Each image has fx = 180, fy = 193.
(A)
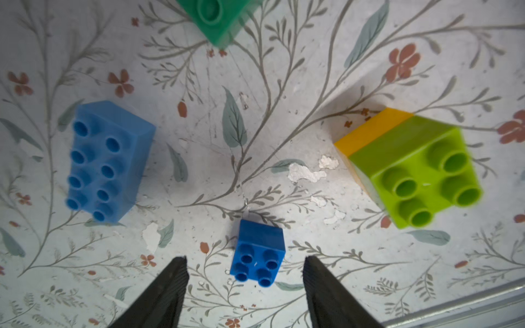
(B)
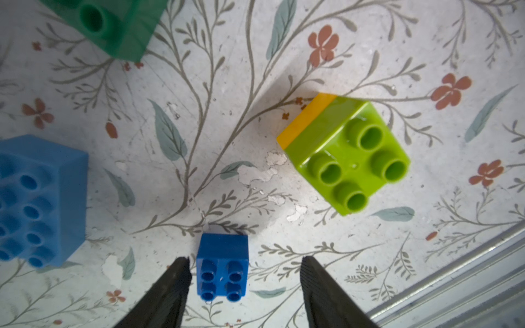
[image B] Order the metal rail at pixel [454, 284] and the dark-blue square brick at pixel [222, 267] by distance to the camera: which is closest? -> dark-blue square brick
